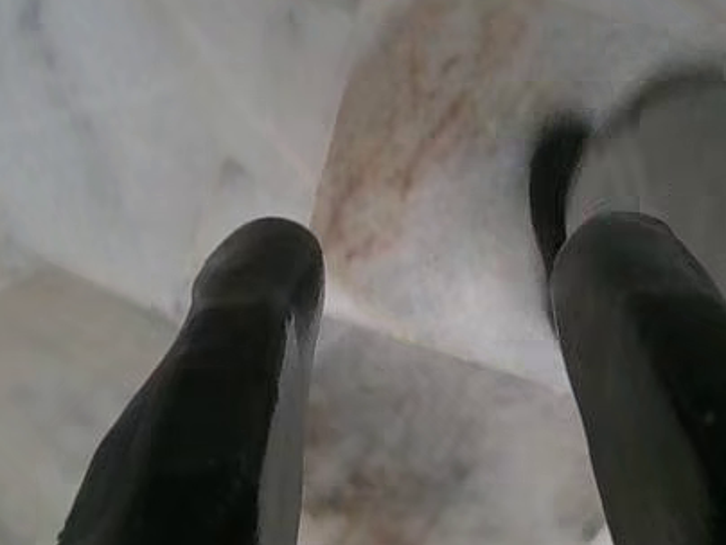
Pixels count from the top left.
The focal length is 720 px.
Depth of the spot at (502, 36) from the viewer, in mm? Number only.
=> 563
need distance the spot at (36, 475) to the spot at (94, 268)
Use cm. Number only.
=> 25.1
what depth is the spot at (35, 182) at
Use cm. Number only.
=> 65.2
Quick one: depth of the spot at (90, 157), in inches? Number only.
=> 25.1
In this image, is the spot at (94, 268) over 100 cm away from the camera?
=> Nope
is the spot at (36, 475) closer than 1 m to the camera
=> Yep
